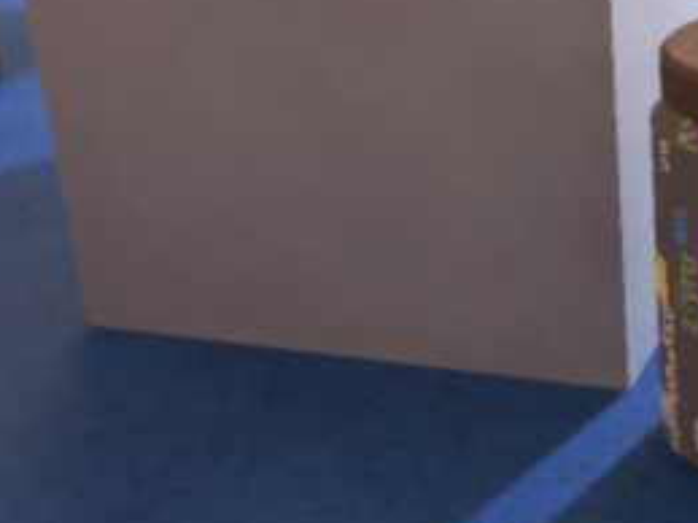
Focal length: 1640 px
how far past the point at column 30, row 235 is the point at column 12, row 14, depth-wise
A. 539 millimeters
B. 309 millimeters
B
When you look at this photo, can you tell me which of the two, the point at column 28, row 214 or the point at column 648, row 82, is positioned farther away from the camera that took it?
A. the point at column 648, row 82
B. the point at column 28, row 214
B
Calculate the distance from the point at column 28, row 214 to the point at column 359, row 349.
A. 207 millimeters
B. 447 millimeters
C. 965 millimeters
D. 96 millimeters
A
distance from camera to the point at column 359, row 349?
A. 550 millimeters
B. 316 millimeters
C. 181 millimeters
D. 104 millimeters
A
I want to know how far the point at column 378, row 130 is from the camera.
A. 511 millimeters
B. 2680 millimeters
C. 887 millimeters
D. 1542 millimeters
A
